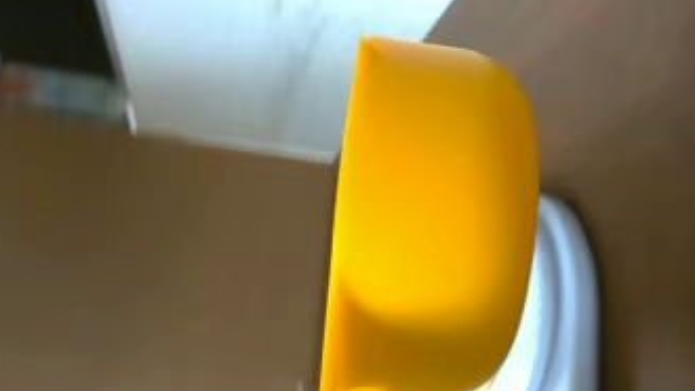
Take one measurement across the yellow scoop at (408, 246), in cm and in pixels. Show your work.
True span ≈ 2.8 cm
Edges: (334, 240), (531, 257)
Span in pixels = sqrt((531 - 334)^2 + (257 - 240)^2) = 198 px
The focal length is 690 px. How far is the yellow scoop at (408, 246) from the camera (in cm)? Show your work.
Depth = focal length * true span / span in pixels = 690 * 2.8 / 198 = 9.8 cm
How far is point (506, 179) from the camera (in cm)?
9.7
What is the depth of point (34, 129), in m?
1.170
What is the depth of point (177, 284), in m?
1.160
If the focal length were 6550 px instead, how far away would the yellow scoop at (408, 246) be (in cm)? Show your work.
Depth = focal length * true span / span in pixels = 6550 * 2.8 / 198 = 92.6 cm
